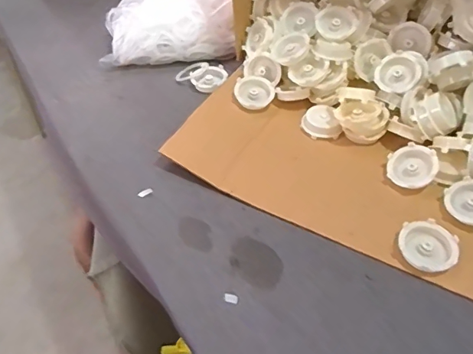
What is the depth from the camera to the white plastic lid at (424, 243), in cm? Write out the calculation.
Edges: (397, 246), (459, 246)
Real size parallel to the image plane ≈ 6.5 cm
Size in pixels = 459 − 397 = 62 px
Focal length ≈ 460 px
Depth = focal length × real size / size in pixels = 460 × 6.5 / 62 = 48.2 cm
